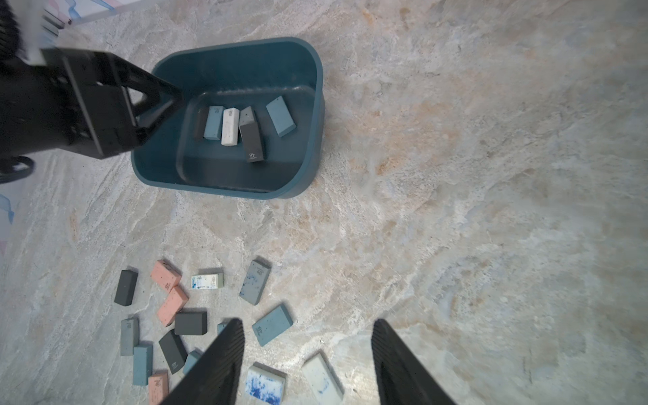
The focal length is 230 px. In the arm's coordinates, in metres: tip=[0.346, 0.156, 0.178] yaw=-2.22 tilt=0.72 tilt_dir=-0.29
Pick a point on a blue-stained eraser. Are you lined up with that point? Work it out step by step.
Blue-stained eraser: pixel (275, 322)
Spot straight below the gripper: (355, 283)
Error right in the picture: about -0.090 m
Error up in the picture: about -0.042 m
Picture right, in the arm's axes = (cos(yaw), sin(yaw)) = (cos(-2.22), sin(-2.22)) = (-0.605, -0.797)
Picture up, in the arm's axes = (-sin(yaw), cos(yaw)) = (0.797, -0.605)
Move = error right * picture right + error up * picture up = -0.090 * (-0.605, -0.797) + (-0.042) * (0.797, -0.605) = (0.021, 0.097) m
Goal = tip + move = (0.346, 0.156) + (0.021, 0.097) = (0.367, 0.253) m
Distance to move = sqrt(0.021^2 + 0.097^2) = 0.099 m
Lined up (within 0.02 m)? 0.099 >= 0.02, so no
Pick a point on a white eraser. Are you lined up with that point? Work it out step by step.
White eraser: pixel (230, 114)
Spot straight below the gripper: (355, 283)
Error right in the picture: about -0.153 m
Error up in the picture: about 0.199 m
Picture right, in the arm's axes = (cos(yaw), sin(yaw)) = (cos(-2.22), sin(-2.22)) = (-0.605, -0.797)
Picture up, in the arm's axes = (-sin(yaw), cos(yaw)) = (0.797, -0.605)
Move = error right * picture right + error up * picture up = -0.153 * (-0.605, -0.797) + 0.199 * (0.797, -0.605) = (0.251, 0.002) m
Goal = tip + move = (0.346, 0.156) + (0.251, 0.002) = (0.597, 0.158) m
Distance to move = sqrt(0.251^2 + 0.002^2) = 0.251 m
Lined up (within 0.02 m)? 0.251 >= 0.02, so no
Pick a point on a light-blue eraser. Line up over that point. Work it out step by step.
Light-blue eraser: pixel (277, 110)
Spot straight below the gripper: (355, 283)
Error right in the picture: about -0.089 m
Error up in the picture: about 0.198 m
Picture right, in the arm's axes = (cos(yaw), sin(yaw)) = (cos(-2.22), sin(-2.22)) = (-0.605, -0.797)
Picture up, in the arm's axes = (-sin(yaw), cos(yaw)) = (0.797, -0.605)
Move = error right * picture right + error up * picture up = -0.089 * (-0.605, -0.797) + 0.198 * (0.797, -0.605) = (0.212, -0.049) m
Goal = tip + move = (0.346, 0.156) + (0.212, -0.049) = (0.558, 0.107) m
Distance to move = sqrt(0.212^2 + (-0.049)^2) = 0.218 m
Lined up before moving (within 0.02 m)? 0.218 >= 0.02, so no
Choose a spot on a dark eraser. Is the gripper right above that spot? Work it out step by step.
Dark eraser: pixel (129, 276)
Spot straight below the gripper: (355, 283)
Error right in the picture: about -0.327 m
Error up in the picture: about -0.002 m
Picture right, in the arm's axes = (cos(yaw), sin(yaw)) = (cos(-2.22), sin(-2.22)) = (-0.605, -0.797)
Picture up, in the arm's axes = (-sin(yaw), cos(yaw)) = (0.797, -0.605)
Move = error right * picture right + error up * picture up = -0.327 * (-0.605, -0.797) + (-0.002) * (0.797, -0.605) = (0.196, 0.262) m
Goal = tip + move = (0.346, 0.156) + (0.196, 0.262) = (0.542, 0.418) m
Distance to move = sqrt(0.196^2 + 0.262^2) = 0.327 m
Lined up (within 0.02 m)? 0.327 >= 0.02, so no
